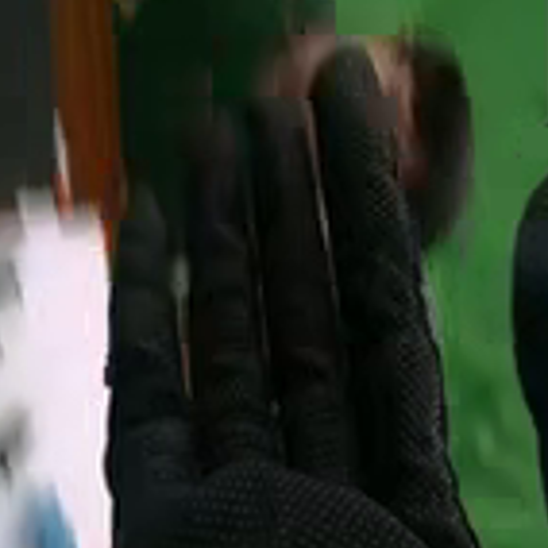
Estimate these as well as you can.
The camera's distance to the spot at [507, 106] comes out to 130 centimetres.
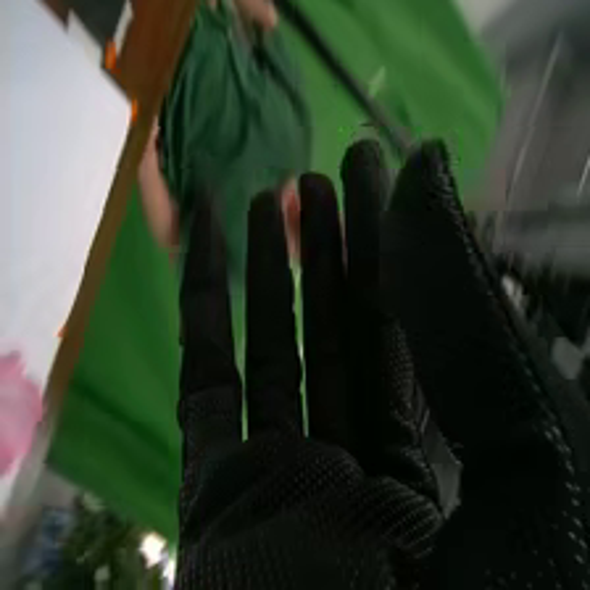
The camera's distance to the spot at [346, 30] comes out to 128 centimetres.
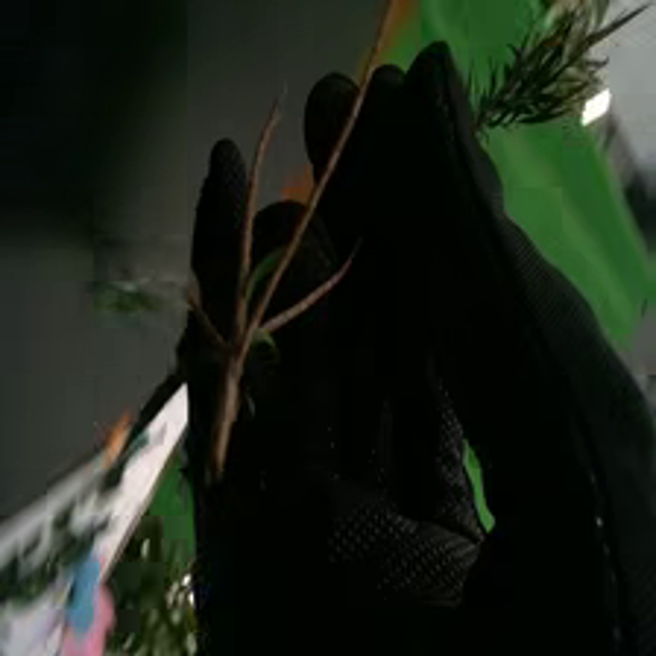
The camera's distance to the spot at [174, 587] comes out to 272 centimetres.
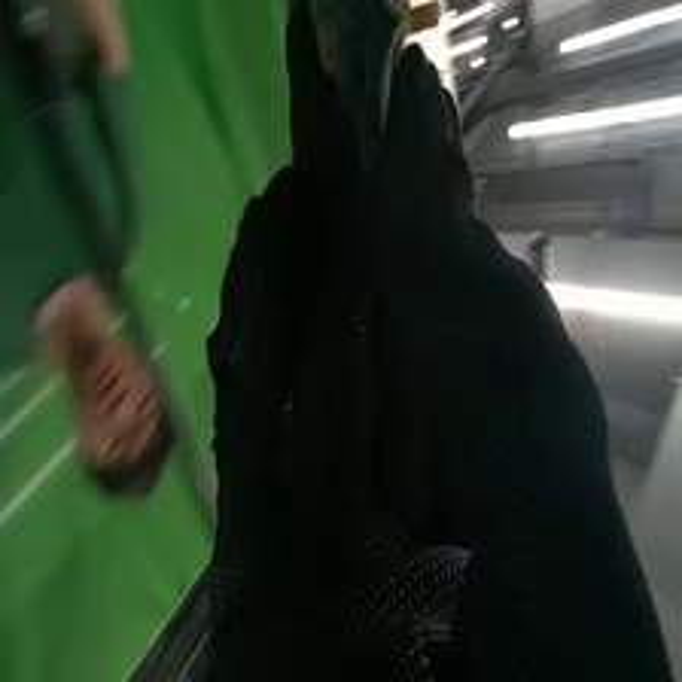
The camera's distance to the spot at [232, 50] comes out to 122 centimetres.
